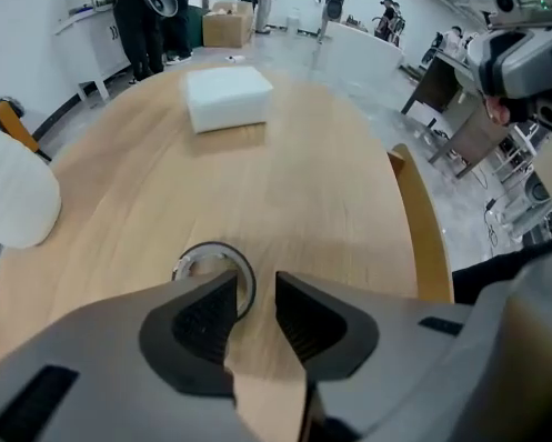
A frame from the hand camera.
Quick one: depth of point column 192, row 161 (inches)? 6
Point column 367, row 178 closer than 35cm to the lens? Yes
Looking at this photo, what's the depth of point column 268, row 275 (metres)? 0.13
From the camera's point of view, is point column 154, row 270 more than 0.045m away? Yes
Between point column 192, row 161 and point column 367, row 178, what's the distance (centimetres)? 20
